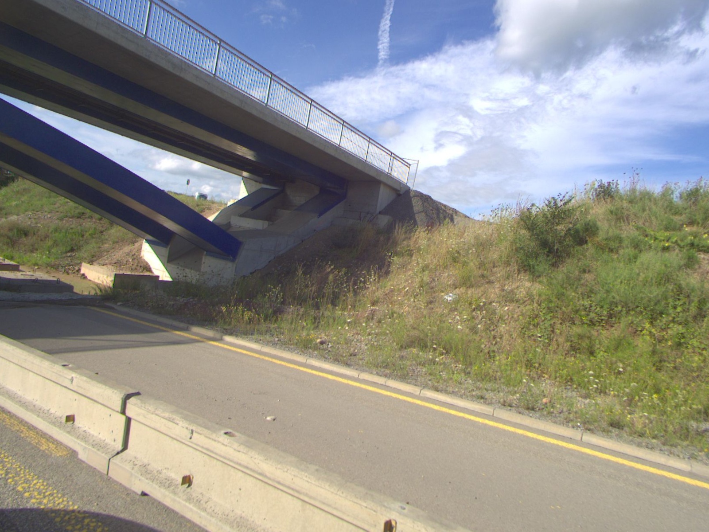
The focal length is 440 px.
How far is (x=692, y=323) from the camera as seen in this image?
25.9ft

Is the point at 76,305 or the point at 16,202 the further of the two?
the point at 16,202

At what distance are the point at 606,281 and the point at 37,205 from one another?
33333 millimetres

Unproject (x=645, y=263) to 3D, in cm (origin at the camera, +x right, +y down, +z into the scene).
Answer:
(639, -6, 938)

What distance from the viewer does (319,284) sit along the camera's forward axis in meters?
13.9

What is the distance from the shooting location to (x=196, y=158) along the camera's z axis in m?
24.8

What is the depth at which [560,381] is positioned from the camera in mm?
6843

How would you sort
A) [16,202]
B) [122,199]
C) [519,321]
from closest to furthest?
[519,321], [122,199], [16,202]

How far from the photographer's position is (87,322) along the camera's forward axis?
26.7 ft

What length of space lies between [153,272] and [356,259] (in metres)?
11.4

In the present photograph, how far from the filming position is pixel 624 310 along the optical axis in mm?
8866

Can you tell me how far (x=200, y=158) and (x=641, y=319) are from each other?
74.7 feet

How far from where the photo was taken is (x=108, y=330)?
7.64 metres

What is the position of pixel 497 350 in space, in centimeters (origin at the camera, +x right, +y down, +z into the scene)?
(289, 163, 870)

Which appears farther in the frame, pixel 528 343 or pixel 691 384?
pixel 528 343

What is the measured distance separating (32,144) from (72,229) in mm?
16207

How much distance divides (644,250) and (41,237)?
29694mm

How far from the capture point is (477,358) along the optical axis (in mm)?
7372

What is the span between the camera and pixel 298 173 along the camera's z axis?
78.4ft

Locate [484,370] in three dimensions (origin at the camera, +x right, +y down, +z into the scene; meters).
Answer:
(2.03, 1.58, 6.75)

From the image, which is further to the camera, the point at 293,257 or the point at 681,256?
the point at 293,257

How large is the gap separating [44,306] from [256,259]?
11.9 meters

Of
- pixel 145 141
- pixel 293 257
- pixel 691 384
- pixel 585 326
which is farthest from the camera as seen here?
pixel 145 141
